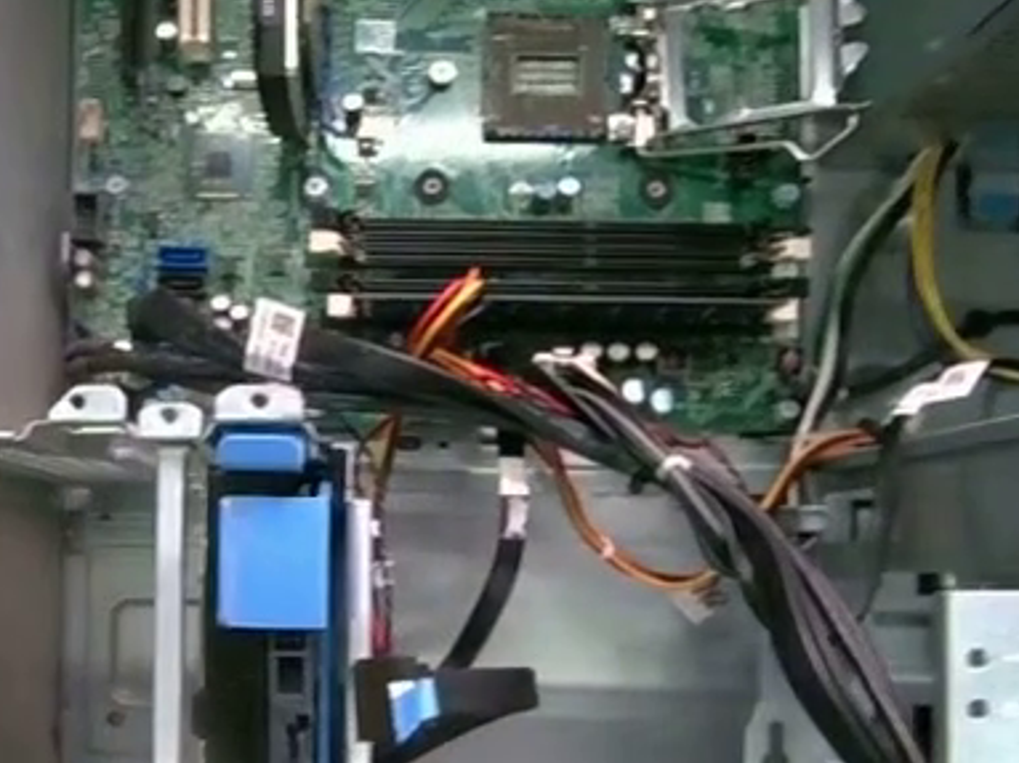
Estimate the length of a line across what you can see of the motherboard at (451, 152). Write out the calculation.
Real span: about 24.2 cm
Edge pixels: (76, 141), (804, 163)
Span in the image = sqrt((804 - 76)^2 + (163 - 141)^2) = 728 px
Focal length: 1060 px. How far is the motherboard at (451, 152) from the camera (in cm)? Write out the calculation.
Distance = focal length * real span / span in the image = 1060 * 24.2 / 728 = 35.2 cm
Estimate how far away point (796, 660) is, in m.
0.24
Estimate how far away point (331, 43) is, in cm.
33.7
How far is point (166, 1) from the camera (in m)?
0.34
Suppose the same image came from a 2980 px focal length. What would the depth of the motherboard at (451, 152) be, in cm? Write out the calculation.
Distance = focal length * real span / span in the image = 2980 * 24.2 / 728 = 99.1 cm
